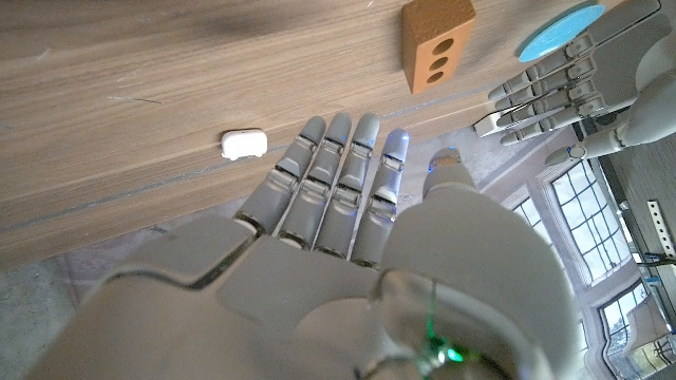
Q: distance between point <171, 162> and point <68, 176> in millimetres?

108 millimeters.

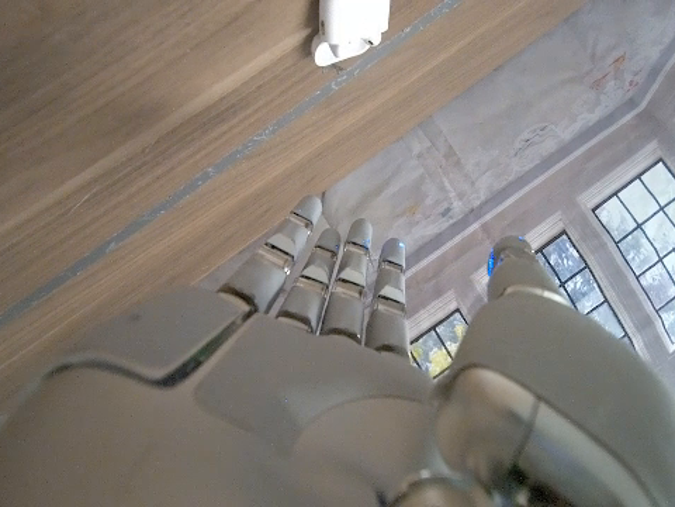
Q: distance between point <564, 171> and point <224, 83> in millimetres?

597 millimeters.

